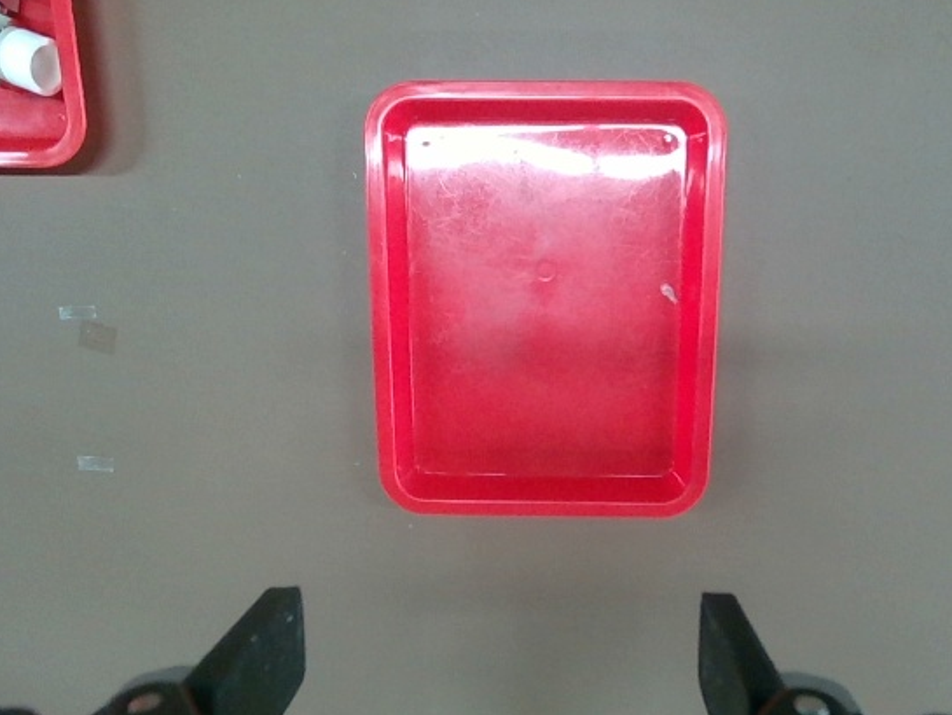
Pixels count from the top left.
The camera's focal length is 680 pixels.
The tray seen at (x=545, y=214) is the target. How far do I shift sideways and vertically to align? Reply in plain English.
In the plane perpendicular to the gripper's axis, the tool must move to align with the tray seen at (x=545, y=214) by 0.9 centimetres to the right and 13.1 centimetres up.
How deep is the tray seen at (x=545, y=214) relative to the fingertips, in the gripper's pointing direction? Reply in plain English.
Moving straight along its axis, the tool tip reaches the level of the tray seen at (x=545, y=214) after 38.2 centimetres.
